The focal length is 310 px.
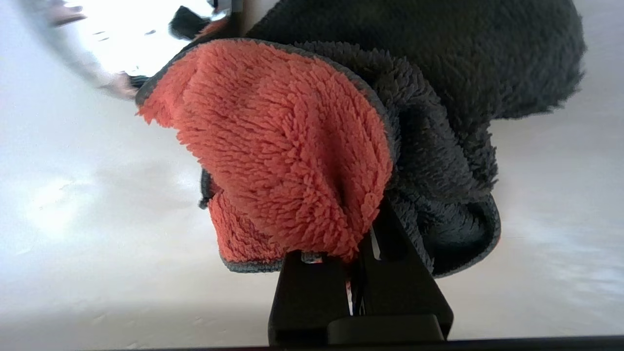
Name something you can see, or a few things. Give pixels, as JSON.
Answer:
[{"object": "red-orange towel", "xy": [292, 146]}]

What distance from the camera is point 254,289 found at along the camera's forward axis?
0.19 meters

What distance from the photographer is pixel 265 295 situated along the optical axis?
7.38 inches
